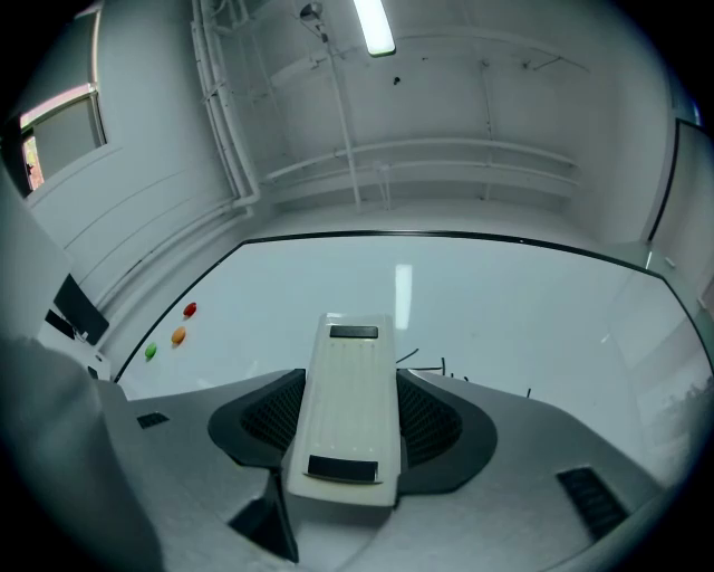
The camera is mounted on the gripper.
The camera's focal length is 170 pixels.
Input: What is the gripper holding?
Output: It is holding a cream-white, eraser-like block with black strips.
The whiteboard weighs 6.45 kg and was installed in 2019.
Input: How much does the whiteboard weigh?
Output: 6.45 kg
Input: Of the point at 447,208 and the eraser at 349,409, which lies nearer to the camera?
Output: The eraser at 349,409
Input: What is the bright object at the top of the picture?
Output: a ceiling light
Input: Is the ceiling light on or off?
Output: The ceiling light is on.
